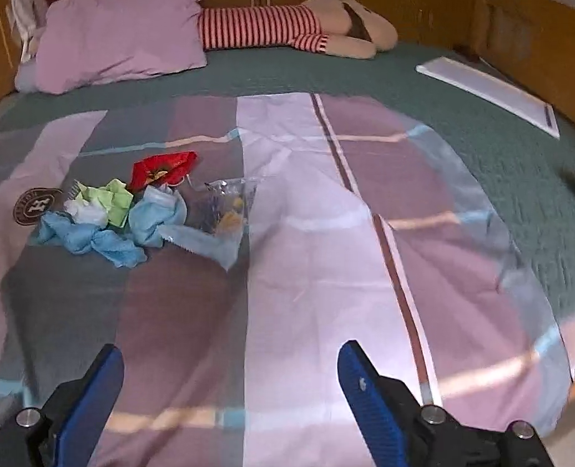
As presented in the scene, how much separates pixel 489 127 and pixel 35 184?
0.932m

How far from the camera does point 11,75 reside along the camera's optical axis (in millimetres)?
756

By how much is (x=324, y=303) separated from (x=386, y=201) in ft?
0.607

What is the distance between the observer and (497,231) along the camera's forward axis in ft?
1.304

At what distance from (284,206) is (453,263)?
206 mm

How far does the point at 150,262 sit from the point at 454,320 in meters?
0.311

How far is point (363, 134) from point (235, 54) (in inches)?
23.63

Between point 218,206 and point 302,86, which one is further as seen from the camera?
point 302,86

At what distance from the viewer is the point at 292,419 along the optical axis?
0.749 ft

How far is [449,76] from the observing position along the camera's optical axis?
944 millimetres

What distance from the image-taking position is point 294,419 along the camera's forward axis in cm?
22.8

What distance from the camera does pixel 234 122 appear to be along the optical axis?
0.561m

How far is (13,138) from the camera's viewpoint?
544 mm

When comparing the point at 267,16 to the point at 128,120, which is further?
the point at 267,16

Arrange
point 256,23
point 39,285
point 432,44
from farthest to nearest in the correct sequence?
point 432,44, point 256,23, point 39,285

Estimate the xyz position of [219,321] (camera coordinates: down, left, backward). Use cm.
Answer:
(7.6, 5.7, -28.1)

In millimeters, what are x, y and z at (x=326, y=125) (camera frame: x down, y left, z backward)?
(-188, -72, -573)

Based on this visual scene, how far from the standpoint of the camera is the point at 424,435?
0.223 ft

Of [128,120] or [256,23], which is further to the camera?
[256,23]

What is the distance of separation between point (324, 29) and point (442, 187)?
2.645ft

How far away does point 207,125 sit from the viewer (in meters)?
0.552

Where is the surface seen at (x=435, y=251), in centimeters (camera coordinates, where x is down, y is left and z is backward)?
(1.8, -16.9, -36.2)

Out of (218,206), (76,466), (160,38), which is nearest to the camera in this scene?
(76,466)
